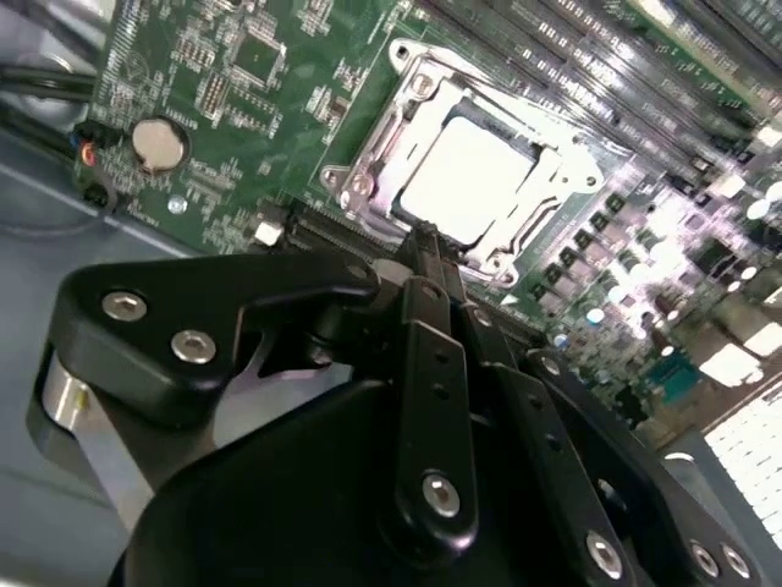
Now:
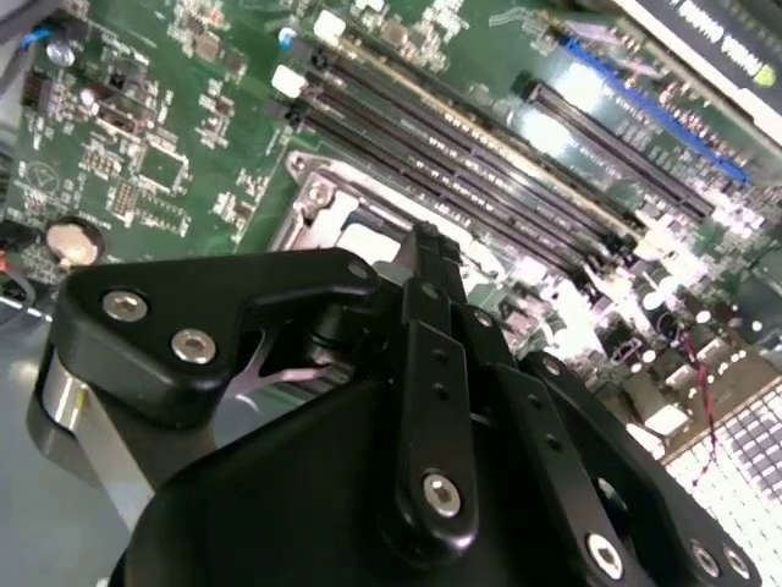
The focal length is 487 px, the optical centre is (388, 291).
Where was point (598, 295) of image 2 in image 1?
[704, 200]
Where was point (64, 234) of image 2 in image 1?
[149, 132]
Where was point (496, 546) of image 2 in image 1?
on the gripper
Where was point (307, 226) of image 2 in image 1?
[406, 123]
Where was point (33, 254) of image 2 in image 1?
[113, 159]
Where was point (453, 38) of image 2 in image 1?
out of view
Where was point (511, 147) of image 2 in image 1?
[625, 34]
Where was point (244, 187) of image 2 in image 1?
[342, 81]
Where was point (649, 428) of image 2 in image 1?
[748, 349]
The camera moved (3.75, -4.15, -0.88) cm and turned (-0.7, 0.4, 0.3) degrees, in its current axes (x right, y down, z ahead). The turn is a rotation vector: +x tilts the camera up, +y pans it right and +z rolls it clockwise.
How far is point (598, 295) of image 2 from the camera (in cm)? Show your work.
Match in image 1: (704, 200)
Lens distortion: small
With the camera's turn undone = (704, 200) rotated by (0.7, -0.4, -0.3) degrees = (699, 193)
Parallax in y = 193 − 295 = -102 px
Pixels from centre = 193 − 291 = -98 px
Depth = (focal length × move down − pixels from centre × move ahead) ÷ parallax = (487 × (-4.15) − (-98) × (-0.88)) ÷ (-102) = (-2021.05 − 86.24) ÷ (-102) = -2107.29 ÷ (-102) = 20.7 cm
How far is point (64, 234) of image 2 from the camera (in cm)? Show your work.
Match in image 1: (149, 132)
Lens distortion: small
With the camera's turn undone = (149, 132) rotated by (0.7, -0.4, -0.3) degrees = (143, 126)
Parallax in y = 126 − 234 = -108 px
Pixels from centre = 126 − 291 = -165 px
Depth = (focal length × move down − pixels from centre × move ahead) ÷ parallax = (487 × (-4.15) − (-165) × (-0.88)) ÷ (-108) = (-2021.05 − 145.2) ÷ (-108) = -2166.25 ÷ (-108) = 20.1 cm
